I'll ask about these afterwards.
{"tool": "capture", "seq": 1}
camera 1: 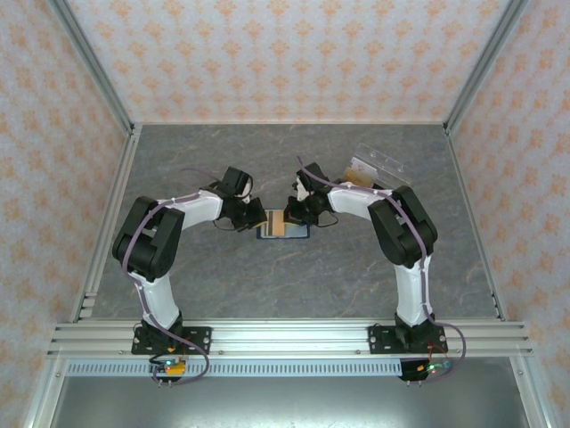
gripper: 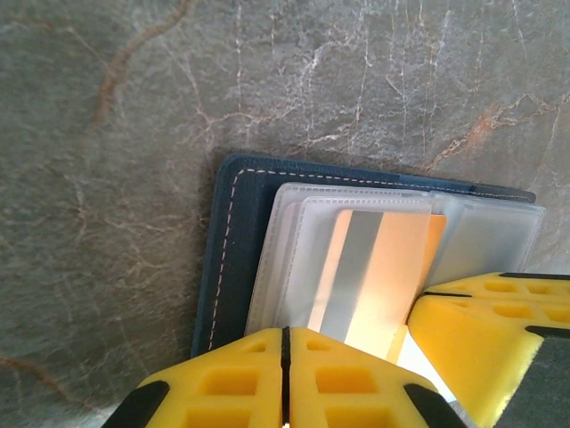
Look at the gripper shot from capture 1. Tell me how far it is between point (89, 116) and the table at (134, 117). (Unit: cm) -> roughly 0.8 centimeters
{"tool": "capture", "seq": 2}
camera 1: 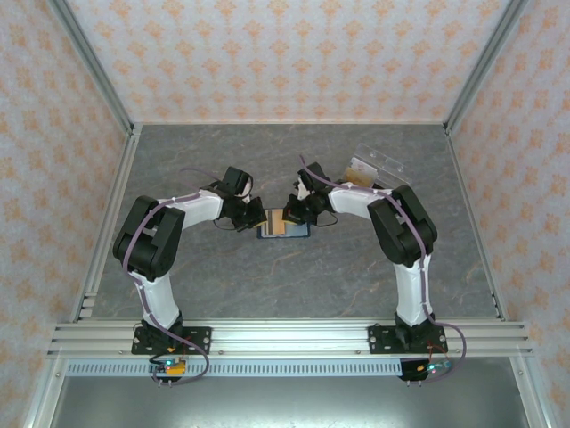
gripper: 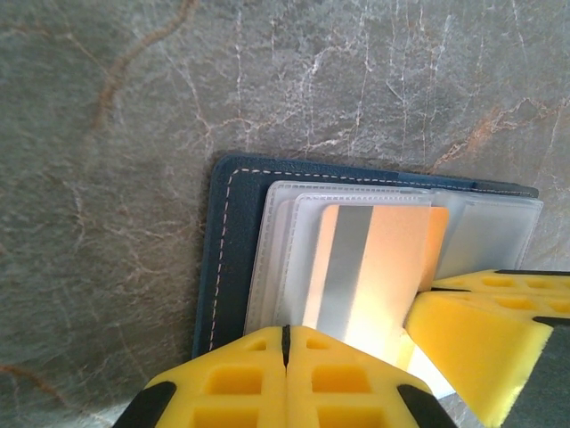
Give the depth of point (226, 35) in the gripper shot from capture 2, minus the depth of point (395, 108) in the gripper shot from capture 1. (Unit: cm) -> -3.2 centimeters
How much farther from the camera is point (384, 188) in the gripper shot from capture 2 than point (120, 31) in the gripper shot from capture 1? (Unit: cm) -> 4.1 centimeters
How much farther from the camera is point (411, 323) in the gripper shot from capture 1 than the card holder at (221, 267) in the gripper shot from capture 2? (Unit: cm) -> 4.3 centimeters
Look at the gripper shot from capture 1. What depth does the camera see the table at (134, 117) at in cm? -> roughly 6.6 centimeters
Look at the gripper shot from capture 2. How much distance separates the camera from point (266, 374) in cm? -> roughly 6.7 centimeters
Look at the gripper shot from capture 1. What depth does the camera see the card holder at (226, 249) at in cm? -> roughly 8.2 centimeters
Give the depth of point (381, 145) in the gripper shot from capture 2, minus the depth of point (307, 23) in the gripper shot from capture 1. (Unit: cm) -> 2.4 centimeters
